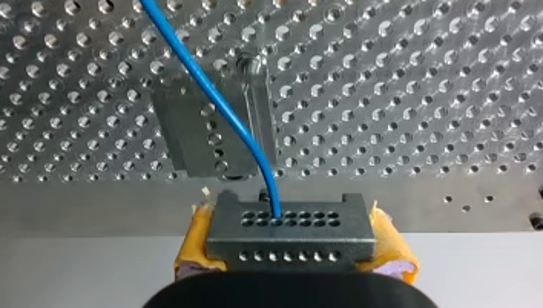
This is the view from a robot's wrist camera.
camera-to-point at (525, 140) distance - 31.1 cm.
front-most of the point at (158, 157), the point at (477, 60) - The point at (477, 60).
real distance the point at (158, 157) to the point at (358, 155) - 14.5 cm.
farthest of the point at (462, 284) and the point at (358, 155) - The point at (462, 284).
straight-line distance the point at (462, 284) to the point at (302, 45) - 65.0 cm.
